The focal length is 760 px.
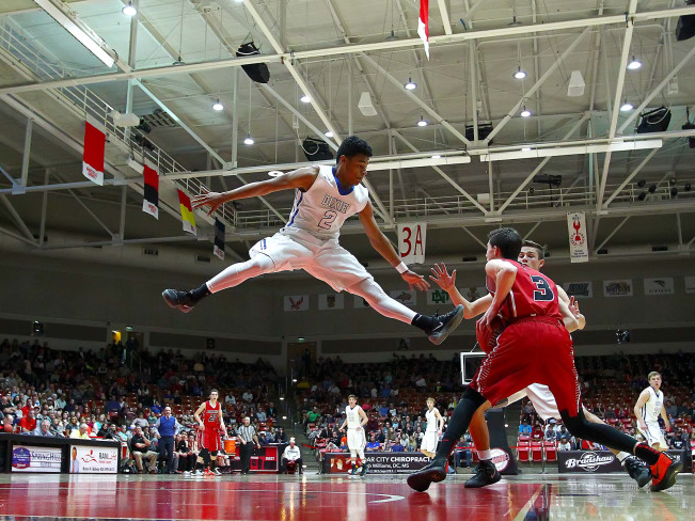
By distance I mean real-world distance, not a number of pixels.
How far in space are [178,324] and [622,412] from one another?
64.0ft

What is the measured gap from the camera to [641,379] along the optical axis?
3141cm

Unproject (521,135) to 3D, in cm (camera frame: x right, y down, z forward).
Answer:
(572, -413, 2530)

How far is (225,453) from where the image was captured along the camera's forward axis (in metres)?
20.5

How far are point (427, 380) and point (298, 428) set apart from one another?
619cm

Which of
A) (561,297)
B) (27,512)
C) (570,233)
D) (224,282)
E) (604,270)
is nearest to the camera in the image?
(27,512)

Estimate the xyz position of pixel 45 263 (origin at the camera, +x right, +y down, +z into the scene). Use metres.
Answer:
(-12.89, 0.11, 32.09)

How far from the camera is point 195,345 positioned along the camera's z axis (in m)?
35.8

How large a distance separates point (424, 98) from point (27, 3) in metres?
11.3

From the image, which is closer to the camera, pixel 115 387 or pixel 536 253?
pixel 536 253

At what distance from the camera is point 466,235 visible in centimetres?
3429

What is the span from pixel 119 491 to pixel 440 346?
32.7 m

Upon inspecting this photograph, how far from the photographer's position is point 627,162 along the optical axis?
27.5m

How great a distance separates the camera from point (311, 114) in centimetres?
2260

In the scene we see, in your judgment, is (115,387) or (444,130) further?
(115,387)

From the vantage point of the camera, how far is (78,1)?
576 inches

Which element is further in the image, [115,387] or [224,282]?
[115,387]

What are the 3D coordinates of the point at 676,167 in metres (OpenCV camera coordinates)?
(12.08, -3.44, 28.43)

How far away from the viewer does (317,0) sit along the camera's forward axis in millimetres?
16784

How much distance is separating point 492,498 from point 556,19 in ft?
39.4

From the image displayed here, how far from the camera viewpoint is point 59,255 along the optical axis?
31.8 m

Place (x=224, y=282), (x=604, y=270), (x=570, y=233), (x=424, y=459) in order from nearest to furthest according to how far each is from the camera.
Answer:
(x=224, y=282)
(x=424, y=459)
(x=570, y=233)
(x=604, y=270)

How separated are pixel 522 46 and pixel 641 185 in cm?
1236
